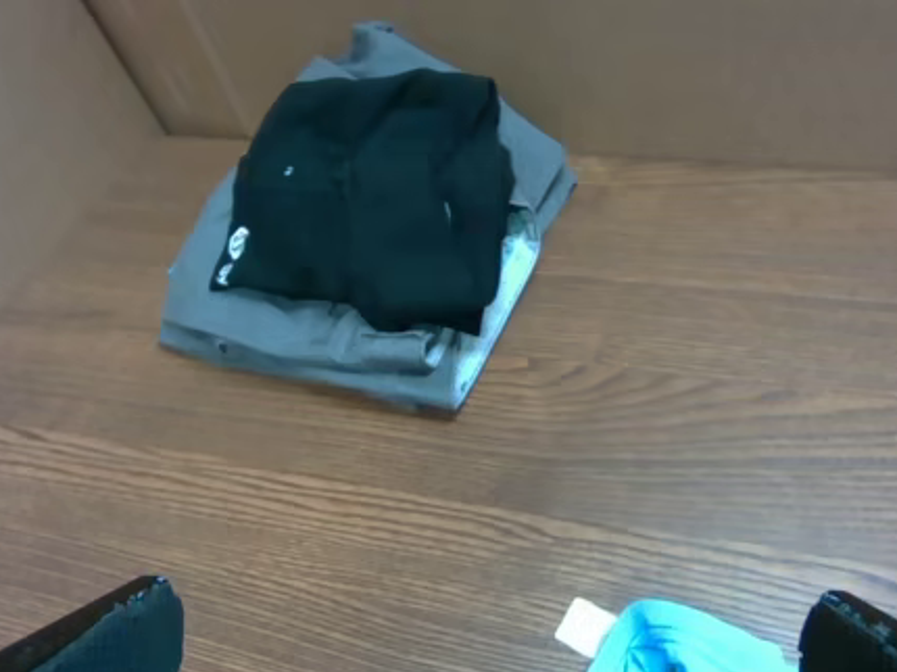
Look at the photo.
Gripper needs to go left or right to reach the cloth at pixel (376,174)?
left
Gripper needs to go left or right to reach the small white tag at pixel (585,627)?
right
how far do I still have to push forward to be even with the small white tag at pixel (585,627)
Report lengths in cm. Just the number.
20.5
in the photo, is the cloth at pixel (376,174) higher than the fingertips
yes
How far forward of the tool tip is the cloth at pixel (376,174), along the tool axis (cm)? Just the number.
41.3
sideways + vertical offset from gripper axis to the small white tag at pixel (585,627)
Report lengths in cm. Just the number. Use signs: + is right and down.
4.9, 21.7
